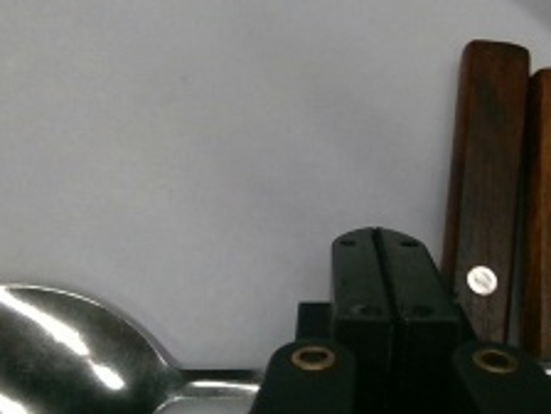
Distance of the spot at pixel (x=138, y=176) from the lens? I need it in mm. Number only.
120
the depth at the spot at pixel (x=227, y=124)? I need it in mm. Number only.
125
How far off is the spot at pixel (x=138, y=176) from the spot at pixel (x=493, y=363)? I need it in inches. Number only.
3.3
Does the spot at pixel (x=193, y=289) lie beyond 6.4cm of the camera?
Yes.
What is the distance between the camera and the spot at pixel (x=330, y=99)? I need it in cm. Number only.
12.6
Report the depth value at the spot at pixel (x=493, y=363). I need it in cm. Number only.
6.5
